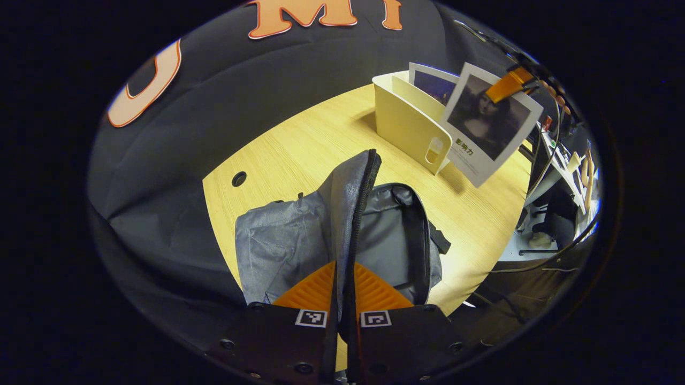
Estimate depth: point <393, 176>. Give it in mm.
387mm
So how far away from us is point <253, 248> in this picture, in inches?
11.6in
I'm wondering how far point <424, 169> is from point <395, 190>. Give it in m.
0.137m
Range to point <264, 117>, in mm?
473mm
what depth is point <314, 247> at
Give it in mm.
293mm
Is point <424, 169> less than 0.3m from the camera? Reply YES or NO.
NO
